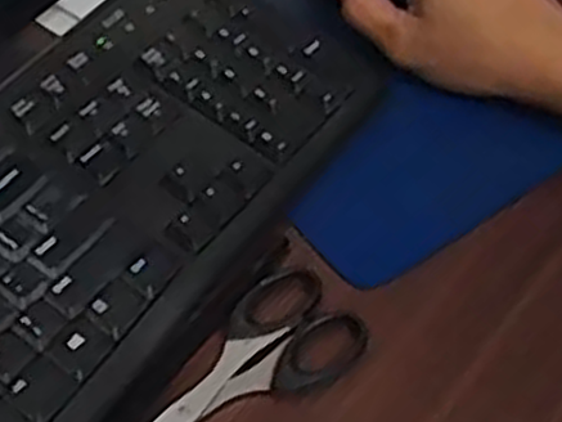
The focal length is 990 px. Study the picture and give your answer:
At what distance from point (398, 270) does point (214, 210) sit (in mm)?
97

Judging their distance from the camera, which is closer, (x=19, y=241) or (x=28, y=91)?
(x=19, y=241)

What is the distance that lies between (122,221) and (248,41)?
4.91 inches

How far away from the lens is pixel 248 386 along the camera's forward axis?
0.42m

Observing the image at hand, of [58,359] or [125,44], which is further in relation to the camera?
[125,44]

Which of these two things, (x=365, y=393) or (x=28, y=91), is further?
(x=28, y=91)

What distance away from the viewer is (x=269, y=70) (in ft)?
1.67

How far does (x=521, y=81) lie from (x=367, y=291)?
130mm

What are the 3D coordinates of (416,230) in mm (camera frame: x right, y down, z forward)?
(69, 10, 497)

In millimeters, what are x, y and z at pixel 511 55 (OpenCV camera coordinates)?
(112, -76, 478)

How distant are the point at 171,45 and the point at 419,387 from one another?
8.48 inches

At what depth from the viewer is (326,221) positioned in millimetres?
487

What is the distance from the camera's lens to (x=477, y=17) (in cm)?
47.9

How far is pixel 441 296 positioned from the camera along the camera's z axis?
0.47 metres

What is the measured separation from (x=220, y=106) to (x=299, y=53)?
5.3 cm

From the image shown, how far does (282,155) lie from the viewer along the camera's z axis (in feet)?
1.58

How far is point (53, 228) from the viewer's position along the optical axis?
450 mm

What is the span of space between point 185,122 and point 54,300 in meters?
0.11

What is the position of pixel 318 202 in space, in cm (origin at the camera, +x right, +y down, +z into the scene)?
(1.9, -0.4, 49.0)

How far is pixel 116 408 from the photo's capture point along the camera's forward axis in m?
0.42

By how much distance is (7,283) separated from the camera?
436mm
